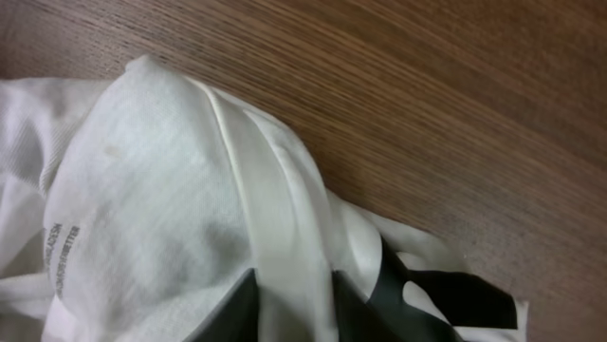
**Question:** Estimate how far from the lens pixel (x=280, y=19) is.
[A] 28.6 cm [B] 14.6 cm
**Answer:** B

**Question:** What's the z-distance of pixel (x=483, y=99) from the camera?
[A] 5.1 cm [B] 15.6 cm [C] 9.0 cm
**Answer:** B

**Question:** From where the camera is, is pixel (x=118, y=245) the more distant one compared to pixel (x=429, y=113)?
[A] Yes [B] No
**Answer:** B

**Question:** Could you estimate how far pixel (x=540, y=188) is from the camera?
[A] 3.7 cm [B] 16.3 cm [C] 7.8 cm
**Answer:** B

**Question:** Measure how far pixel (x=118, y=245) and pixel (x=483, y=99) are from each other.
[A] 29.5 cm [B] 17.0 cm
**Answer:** B

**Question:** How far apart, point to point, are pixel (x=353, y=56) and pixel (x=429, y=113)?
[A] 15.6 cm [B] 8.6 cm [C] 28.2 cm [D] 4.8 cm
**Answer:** D

